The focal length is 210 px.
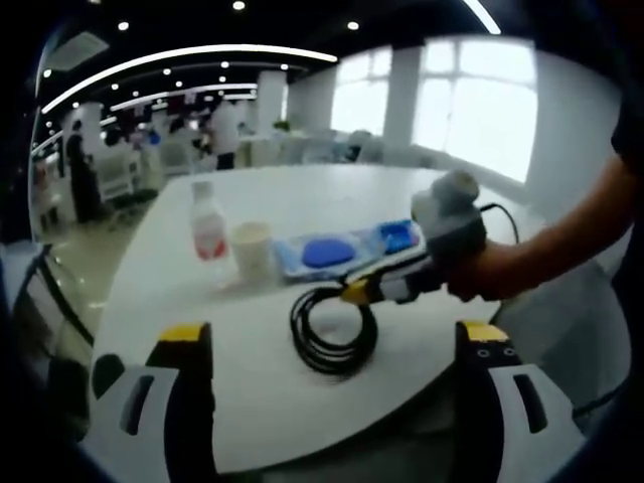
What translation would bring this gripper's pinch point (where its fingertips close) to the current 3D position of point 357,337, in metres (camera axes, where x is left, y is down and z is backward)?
(-0.036, 0.076, -0.122)

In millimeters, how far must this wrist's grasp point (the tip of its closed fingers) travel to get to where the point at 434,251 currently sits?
123

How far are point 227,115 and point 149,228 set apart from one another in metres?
2.42

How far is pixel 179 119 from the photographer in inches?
80.08

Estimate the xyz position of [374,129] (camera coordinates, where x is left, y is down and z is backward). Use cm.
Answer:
(-78.0, -190.5, -341.3)

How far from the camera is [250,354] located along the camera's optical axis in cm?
22.1

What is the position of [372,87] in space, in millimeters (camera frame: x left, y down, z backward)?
(-767, -2738, -3174)

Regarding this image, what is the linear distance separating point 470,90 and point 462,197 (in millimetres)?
2885

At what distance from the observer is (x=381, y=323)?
0.948 feet

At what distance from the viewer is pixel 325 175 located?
101.7 centimetres

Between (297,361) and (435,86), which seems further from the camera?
(435,86)

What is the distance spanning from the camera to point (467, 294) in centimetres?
19.6

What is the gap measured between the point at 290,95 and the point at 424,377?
23.960ft

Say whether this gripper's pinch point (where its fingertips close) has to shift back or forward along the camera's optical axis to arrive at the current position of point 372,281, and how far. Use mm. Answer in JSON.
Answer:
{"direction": "forward", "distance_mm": 104}

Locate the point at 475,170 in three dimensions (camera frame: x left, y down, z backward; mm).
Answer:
(-1719, -785, -2035)

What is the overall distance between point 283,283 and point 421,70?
3416 mm

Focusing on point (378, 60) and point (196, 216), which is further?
point (378, 60)

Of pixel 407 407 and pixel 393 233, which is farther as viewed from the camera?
pixel 393 233

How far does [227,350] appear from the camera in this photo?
21.8 centimetres

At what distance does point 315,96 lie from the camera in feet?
15.42

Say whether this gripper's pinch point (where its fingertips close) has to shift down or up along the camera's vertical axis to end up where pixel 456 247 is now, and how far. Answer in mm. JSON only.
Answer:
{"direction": "up", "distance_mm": 40}

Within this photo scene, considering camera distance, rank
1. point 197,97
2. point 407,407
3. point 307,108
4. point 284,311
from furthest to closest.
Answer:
1. point 307,108
2. point 197,97
3. point 284,311
4. point 407,407

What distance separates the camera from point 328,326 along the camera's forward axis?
0.911 feet

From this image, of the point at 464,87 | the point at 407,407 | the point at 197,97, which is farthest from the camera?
the point at 197,97

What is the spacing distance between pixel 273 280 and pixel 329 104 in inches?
199.44

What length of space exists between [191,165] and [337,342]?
2.46 m

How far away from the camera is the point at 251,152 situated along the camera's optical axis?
2.89 metres
